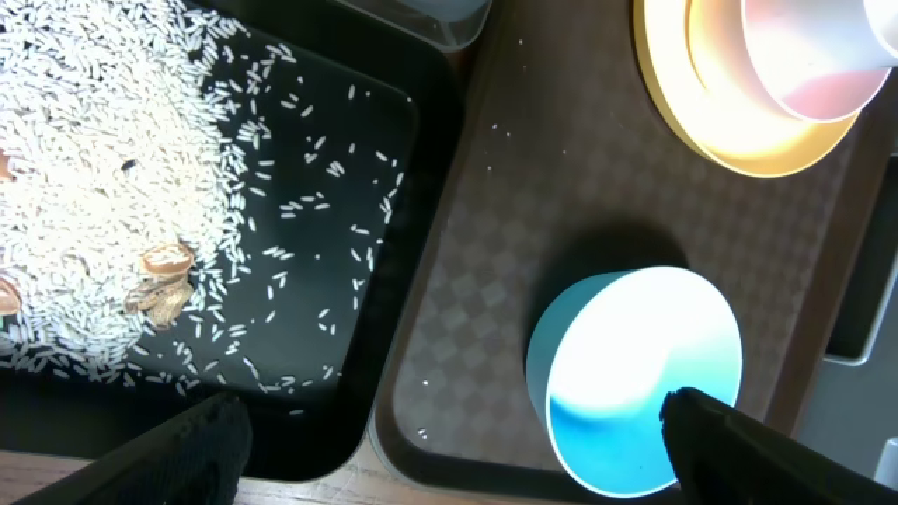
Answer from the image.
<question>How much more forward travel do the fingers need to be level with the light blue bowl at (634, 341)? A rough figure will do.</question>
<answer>15 cm</answer>
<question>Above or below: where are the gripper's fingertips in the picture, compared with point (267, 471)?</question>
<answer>above</answer>
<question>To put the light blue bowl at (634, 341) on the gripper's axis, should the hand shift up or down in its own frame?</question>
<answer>down</answer>
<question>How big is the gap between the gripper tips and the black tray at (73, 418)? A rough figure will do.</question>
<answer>18 cm</answer>
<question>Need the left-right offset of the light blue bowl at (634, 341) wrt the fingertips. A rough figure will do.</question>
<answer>11 cm to the right</answer>
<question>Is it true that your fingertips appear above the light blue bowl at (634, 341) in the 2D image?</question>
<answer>no</answer>
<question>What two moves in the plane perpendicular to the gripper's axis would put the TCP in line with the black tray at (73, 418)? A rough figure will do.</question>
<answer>15 cm to the left / 7 cm down</answer>
